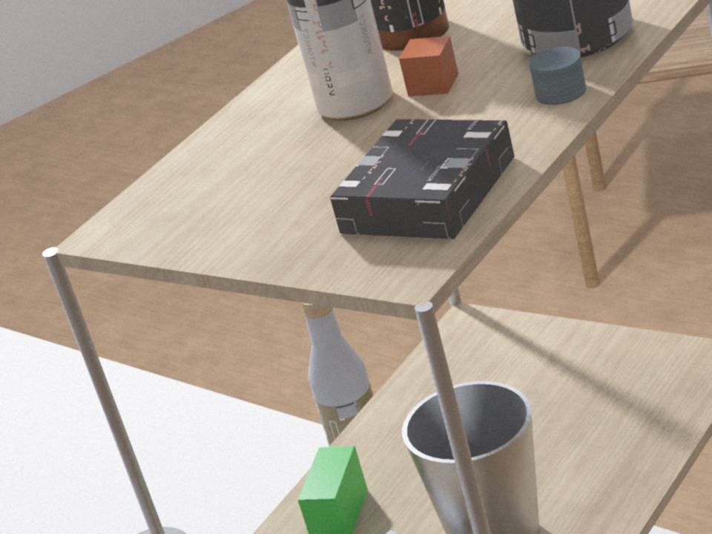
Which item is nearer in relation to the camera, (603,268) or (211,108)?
(603,268)

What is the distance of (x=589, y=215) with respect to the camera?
3.67 m

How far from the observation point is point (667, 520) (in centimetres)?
280.9

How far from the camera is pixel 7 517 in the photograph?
76.84 inches

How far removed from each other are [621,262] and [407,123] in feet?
8.10

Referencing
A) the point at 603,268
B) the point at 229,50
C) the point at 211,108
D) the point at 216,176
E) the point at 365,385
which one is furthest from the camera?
the point at 229,50

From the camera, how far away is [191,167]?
115.5 cm

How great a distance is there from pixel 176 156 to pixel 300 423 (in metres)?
0.84

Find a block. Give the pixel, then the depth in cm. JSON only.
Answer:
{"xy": [333, 492], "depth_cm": 125.7}

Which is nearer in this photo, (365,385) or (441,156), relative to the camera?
(441,156)

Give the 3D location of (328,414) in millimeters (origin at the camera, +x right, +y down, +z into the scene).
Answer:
(-28, 151, 1790)

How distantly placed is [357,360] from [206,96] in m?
2.97

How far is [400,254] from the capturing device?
0.99m

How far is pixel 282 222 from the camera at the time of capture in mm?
1061

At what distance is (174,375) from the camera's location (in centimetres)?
352.4

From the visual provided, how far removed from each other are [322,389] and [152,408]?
1.200 ft

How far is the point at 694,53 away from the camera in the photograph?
3.17 m

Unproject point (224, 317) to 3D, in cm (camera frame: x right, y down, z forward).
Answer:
(-27.8, 10.6, 367.3)
